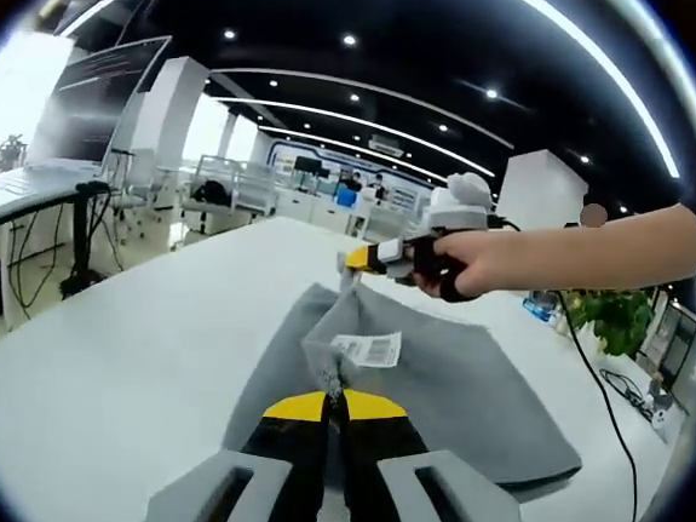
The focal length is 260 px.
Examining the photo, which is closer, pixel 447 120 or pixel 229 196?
pixel 229 196

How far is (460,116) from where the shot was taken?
3.316m

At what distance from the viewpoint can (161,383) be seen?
146 millimetres

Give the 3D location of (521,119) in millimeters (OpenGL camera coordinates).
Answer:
(2426, 2036, -2594)

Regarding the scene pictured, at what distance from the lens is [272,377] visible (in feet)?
0.677

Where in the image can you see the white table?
(111, 368)

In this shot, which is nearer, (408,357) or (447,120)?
(408,357)

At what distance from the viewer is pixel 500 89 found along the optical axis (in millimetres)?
2256

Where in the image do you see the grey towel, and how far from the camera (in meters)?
(450, 386), 0.262 meters

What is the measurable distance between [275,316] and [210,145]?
233.75 inches

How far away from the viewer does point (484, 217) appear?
251 millimetres

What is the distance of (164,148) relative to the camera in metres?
2.963

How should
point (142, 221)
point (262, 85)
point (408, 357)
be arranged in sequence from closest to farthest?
point (408, 357) < point (142, 221) < point (262, 85)

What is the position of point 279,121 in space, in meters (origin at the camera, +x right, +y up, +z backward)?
(-1.681, 3.458, -5.531)

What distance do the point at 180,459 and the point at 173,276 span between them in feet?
0.895

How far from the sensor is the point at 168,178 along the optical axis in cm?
280.0

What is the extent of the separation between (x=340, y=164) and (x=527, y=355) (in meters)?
5.794

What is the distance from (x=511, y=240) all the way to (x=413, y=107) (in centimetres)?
463.6

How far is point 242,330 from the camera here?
0.257m
